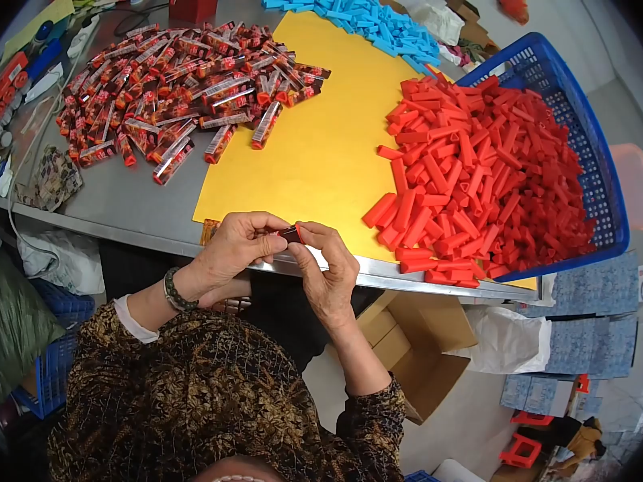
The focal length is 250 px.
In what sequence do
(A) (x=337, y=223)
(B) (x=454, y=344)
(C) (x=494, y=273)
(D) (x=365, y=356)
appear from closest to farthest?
(D) (x=365, y=356) < (A) (x=337, y=223) < (C) (x=494, y=273) < (B) (x=454, y=344)

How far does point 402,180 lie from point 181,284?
0.423 meters

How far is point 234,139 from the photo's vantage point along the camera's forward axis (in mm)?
384

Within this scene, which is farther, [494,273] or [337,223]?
[494,273]

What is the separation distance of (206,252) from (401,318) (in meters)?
0.986

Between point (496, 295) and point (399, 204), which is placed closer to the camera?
point (399, 204)

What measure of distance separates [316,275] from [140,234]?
0.867 ft

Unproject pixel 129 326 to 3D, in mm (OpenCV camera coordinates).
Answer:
(-222, 99, 211)

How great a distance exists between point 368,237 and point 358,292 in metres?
0.217

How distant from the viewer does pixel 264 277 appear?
58.1 centimetres

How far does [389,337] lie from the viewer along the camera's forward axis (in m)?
1.052

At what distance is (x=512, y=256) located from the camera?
1.489 feet

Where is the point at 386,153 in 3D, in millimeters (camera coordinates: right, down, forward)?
(130, -176, 463)

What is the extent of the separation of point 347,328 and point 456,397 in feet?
4.522

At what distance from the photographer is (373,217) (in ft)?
1.450

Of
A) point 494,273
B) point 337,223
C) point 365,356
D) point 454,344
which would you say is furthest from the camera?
point 454,344

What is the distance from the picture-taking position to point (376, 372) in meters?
0.305

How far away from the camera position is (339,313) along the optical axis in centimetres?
28.0

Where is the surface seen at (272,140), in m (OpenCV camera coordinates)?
(-0.087, -0.180, 0.412)

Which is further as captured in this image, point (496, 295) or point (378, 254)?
point (496, 295)

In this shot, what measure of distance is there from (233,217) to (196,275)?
0.077 metres

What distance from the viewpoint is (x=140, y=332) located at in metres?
0.222

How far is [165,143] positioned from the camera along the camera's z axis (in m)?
0.304
